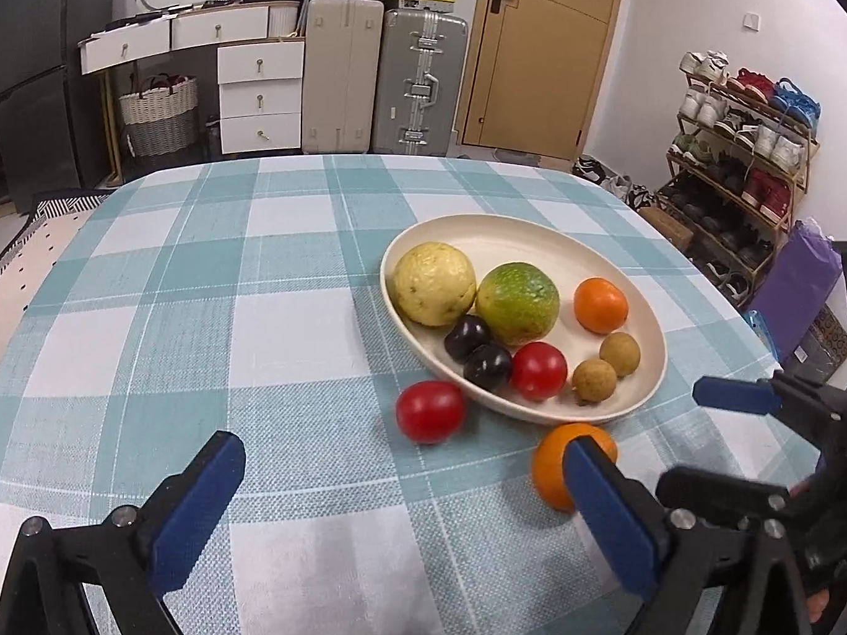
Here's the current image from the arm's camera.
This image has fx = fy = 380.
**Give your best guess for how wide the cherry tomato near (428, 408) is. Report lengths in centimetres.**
About 3.0 cm.

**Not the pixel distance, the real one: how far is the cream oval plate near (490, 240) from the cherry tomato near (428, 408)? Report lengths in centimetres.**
About 18.6 cm.

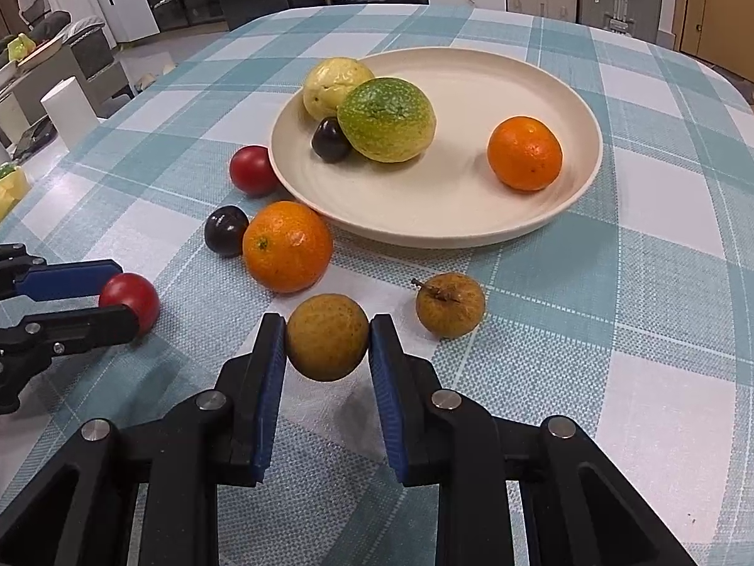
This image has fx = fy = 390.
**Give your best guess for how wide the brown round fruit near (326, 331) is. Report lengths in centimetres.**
About 2.4 cm.

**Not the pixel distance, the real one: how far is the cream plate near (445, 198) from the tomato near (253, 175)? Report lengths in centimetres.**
About 10.7 cm.

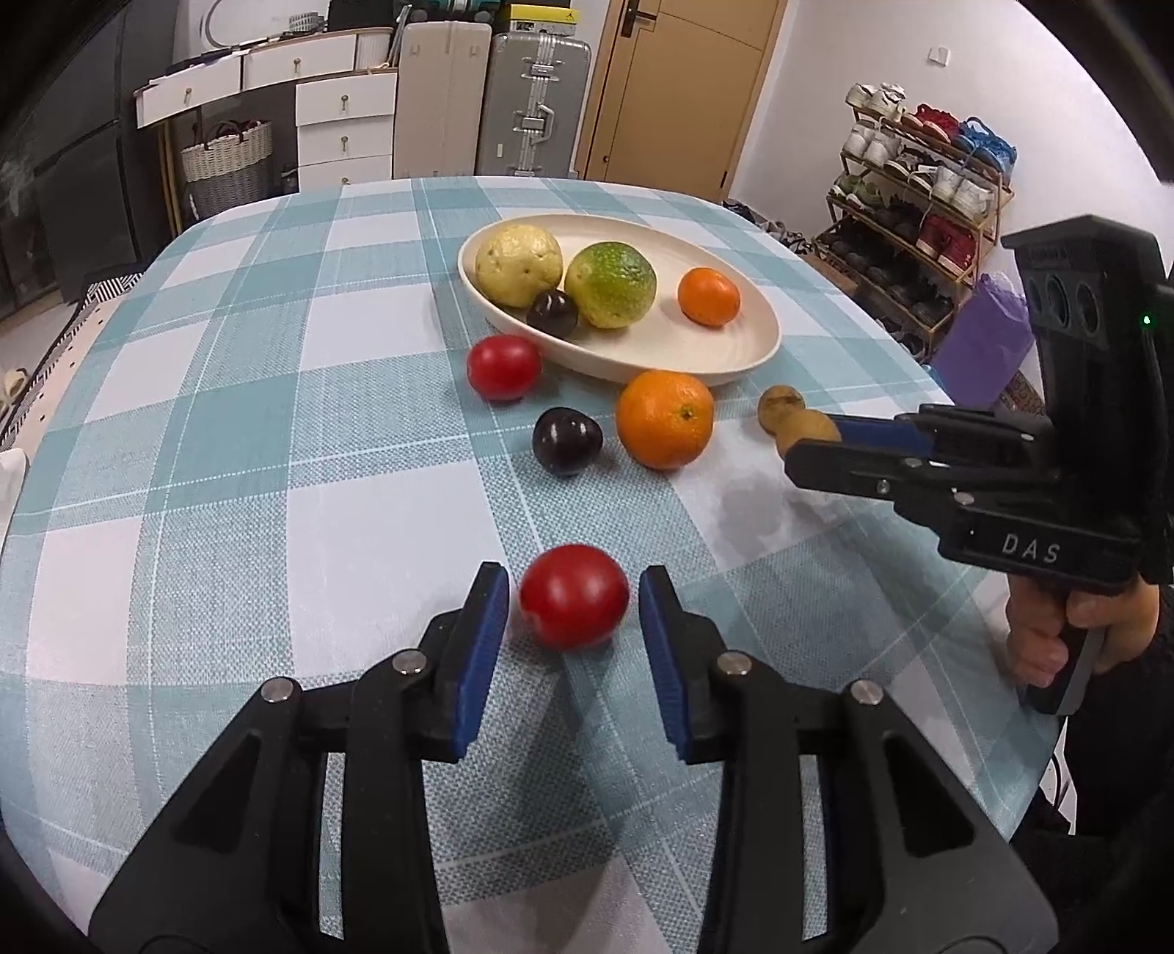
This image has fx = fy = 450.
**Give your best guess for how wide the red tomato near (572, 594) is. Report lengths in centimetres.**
About 3.0 cm.

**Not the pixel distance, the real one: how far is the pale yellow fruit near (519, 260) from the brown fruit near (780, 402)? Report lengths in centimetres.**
About 14.6 cm.

